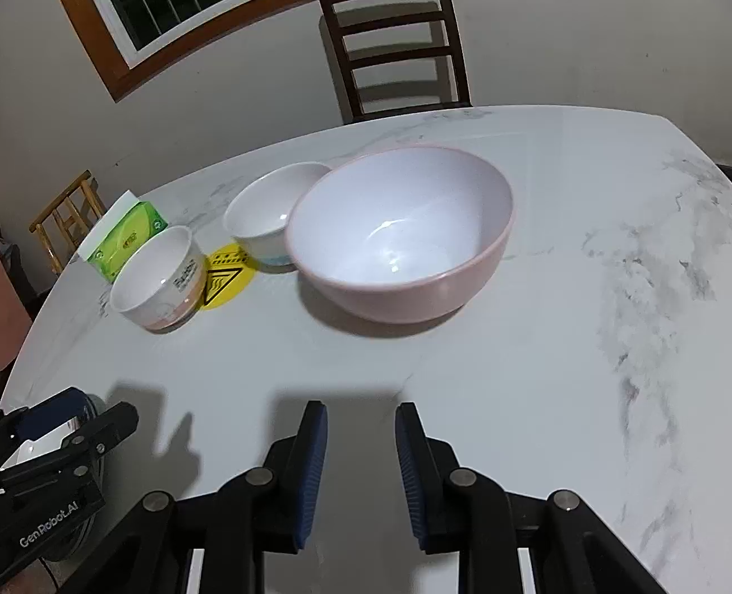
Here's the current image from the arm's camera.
Find the distance between the point at (295, 379) and the camera. Reply in plain English.
Estimated at 248 millimeters.

What's the distance to the point at (162, 161) from the camera position? Reply in plain English.
About 1129 millimeters.

Between the point at (614, 366) and the point at (138, 406), which is at greater depth? Reply in plain English.
I'd go with the point at (138, 406).

In terms of depth, which comes first from the camera: the point at (528, 424) or the point at (217, 61)? Reply in plain English.
The point at (528, 424), it seems.

Give the depth of the point at (502, 189) relative to the camera. Reply in plain English.
Roughly 209 millimeters.

